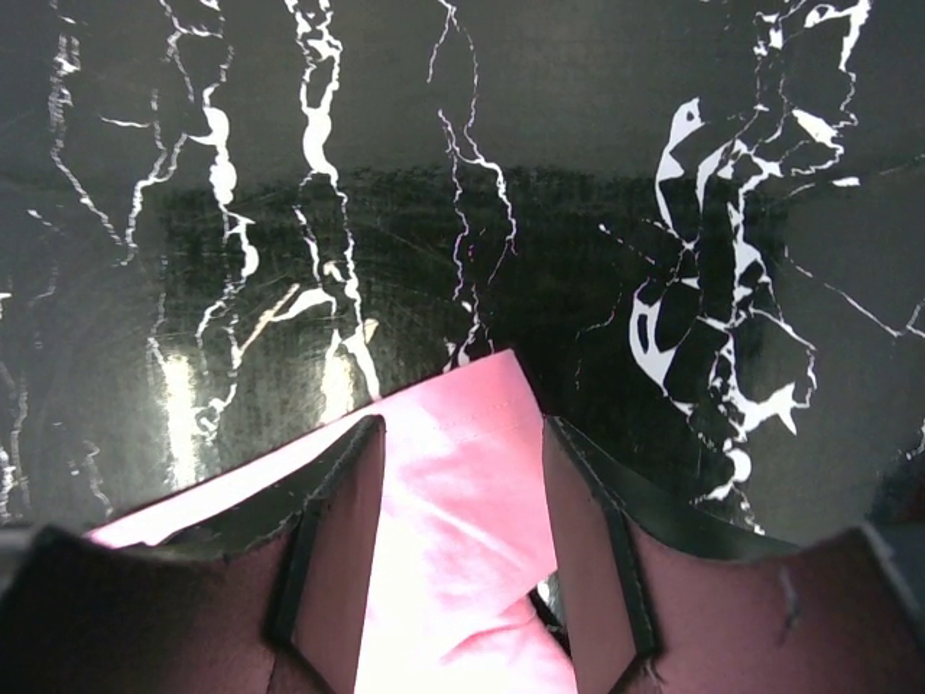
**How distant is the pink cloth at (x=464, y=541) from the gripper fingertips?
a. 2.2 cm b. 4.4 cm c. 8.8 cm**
b

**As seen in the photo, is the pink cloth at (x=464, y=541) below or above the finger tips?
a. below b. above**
a

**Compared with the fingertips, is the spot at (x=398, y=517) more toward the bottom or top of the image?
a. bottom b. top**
a

